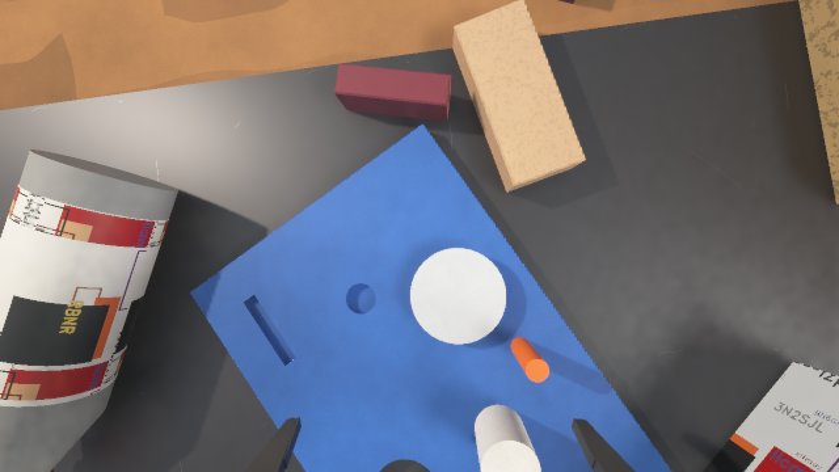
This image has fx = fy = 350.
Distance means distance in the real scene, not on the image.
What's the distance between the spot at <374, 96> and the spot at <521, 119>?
67 mm
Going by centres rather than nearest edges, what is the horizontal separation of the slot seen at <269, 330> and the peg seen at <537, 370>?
123 mm
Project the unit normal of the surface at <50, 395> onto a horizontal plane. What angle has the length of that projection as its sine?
54 degrees
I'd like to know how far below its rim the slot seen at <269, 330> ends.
4 mm
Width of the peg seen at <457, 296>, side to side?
43 mm
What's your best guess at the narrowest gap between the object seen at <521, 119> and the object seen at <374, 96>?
9 mm
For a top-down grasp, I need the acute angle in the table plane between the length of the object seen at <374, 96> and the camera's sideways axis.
8 degrees
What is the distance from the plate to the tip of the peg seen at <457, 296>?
9 mm
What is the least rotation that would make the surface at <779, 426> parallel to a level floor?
90 degrees
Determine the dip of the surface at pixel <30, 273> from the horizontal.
15 degrees
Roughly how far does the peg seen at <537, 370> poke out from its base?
31 mm
